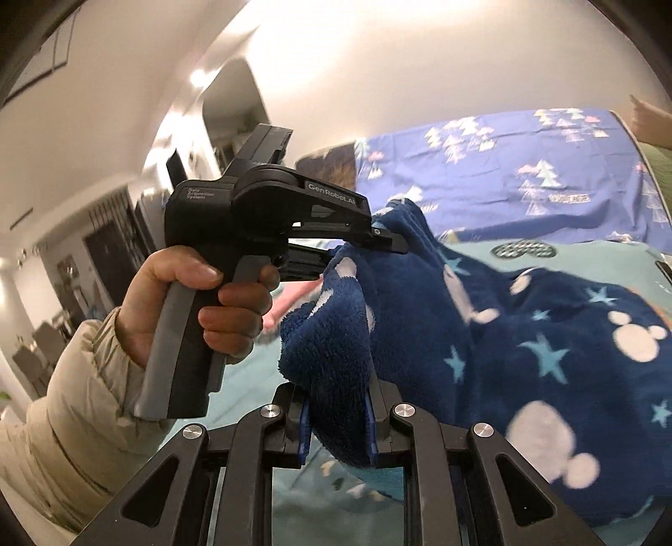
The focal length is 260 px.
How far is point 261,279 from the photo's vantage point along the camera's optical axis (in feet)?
0.491

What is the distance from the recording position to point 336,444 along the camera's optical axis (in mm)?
97

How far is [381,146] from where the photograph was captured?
1.170 meters

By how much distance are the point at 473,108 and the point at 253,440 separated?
1.406 m

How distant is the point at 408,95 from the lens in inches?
39.85

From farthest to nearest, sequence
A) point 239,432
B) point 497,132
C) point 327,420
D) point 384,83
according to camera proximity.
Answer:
point 384,83 → point 497,132 → point 327,420 → point 239,432

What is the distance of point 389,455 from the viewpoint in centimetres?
6.5

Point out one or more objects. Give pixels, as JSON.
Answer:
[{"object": "garment", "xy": [524, 336]}]

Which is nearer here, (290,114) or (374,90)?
(374,90)

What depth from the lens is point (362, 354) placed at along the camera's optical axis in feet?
0.300

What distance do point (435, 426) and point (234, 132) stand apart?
3.770 meters

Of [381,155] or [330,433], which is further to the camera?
[381,155]

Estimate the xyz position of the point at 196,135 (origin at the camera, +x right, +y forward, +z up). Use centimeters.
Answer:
(-168.2, 234.7, 187.6)

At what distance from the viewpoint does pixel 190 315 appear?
12.7 cm

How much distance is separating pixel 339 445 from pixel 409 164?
47.21 inches

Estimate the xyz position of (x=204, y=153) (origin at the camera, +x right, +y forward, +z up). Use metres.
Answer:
(-1.577, 2.460, 1.644)

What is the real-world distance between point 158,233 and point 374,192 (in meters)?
3.357

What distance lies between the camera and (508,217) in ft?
2.172
